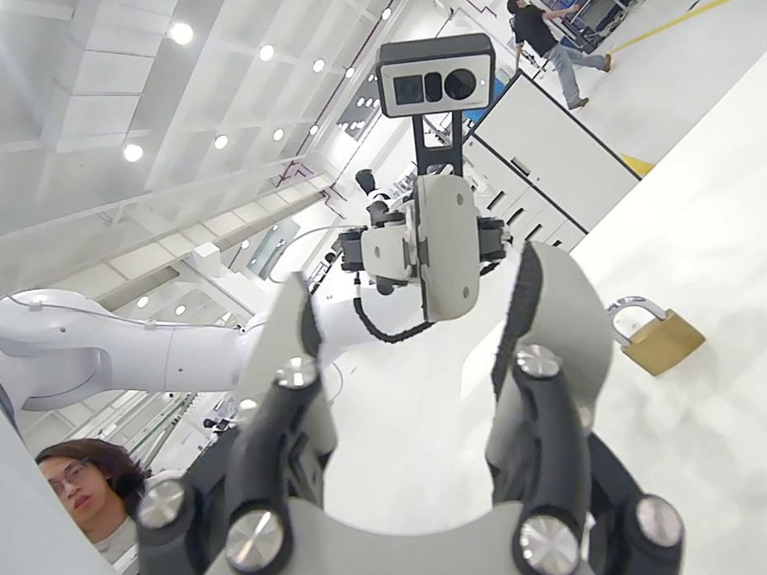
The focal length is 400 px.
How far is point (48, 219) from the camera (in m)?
3.704
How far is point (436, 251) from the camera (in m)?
0.175
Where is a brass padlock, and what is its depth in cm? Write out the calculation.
Pixel: (668, 337)
Edge pixels: (629, 357), (668, 310)
Span in the image = sqrt((668 - 629)^2 + (357 - 310)^2) = 61 px
Actual span: about 4.2 cm
Distance = focal length * actual span / span in the image = 400 * 4.2 / 61 = 27.5 cm
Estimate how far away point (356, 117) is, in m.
5.886
